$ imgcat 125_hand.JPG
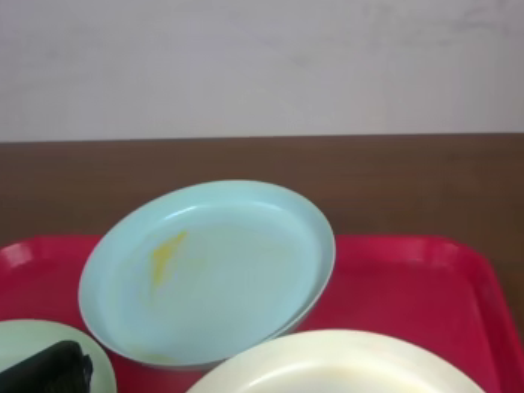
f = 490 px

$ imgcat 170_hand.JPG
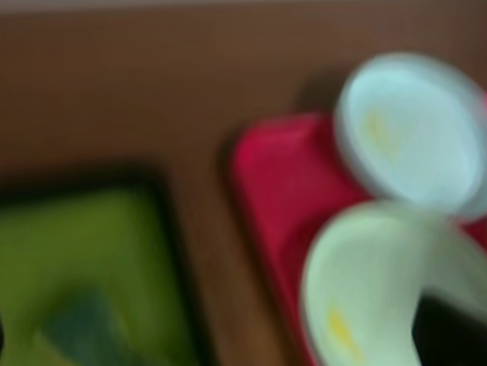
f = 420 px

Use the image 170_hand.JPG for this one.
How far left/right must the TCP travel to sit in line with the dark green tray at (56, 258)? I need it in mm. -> left 127
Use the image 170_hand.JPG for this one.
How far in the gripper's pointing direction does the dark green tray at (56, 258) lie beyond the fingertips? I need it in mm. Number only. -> 205
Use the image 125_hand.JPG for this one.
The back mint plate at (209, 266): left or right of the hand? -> left
